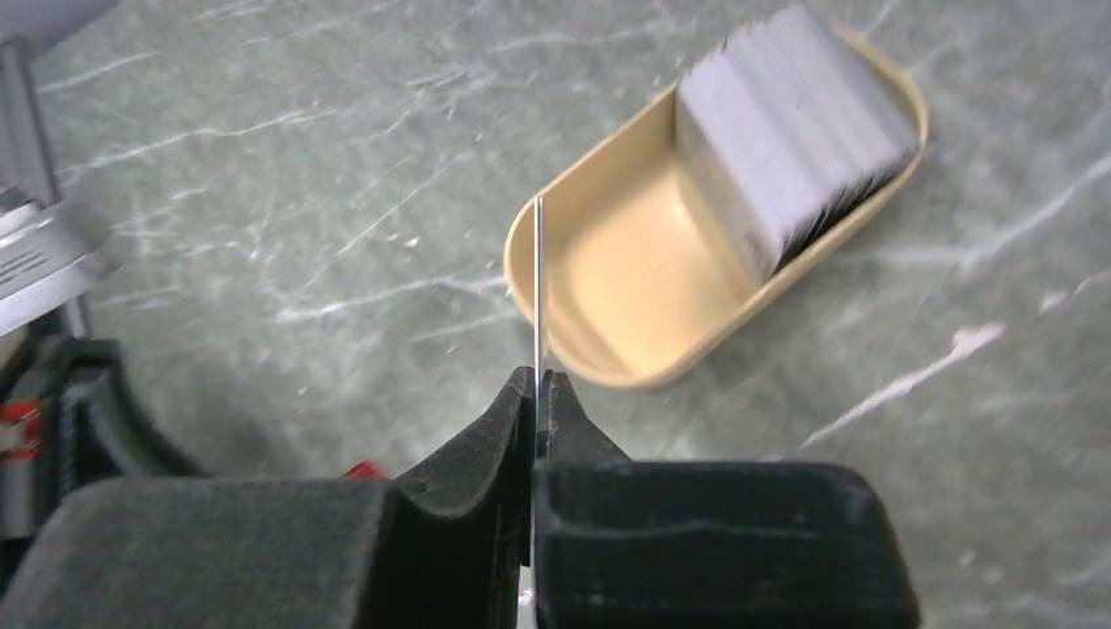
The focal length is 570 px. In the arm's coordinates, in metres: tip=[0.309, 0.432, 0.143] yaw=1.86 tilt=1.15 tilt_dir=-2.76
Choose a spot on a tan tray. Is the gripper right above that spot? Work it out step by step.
Tan tray: pixel (654, 294)
Where the gripper would land: (610, 424)
Offset right in the picture ≈ 0.024 m
Offset up in the picture ≈ 0.063 m
Picture right, in the arm's axes = (cos(yaw), sin(yaw)) = (cos(1.86), sin(1.86)) = (-0.285, 0.958)
Picture up, in the arm's axes = (-sin(yaw), cos(yaw)) = (-0.958, -0.285)
Move = offset right × picture right + offset up × picture up = 0.024 × (-0.285, 0.958) + 0.063 × (-0.958, -0.285) = (-0.067, 0.005) m
New position = tip + move = (0.309, 0.432) + (-0.067, 0.005) = (0.242, 0.437) m
Length of the move = √((-0.067)² + 0.005²) = 0.067 m
Lined up (within 0.02 m)? 0.067 ≥ 0.02, so no
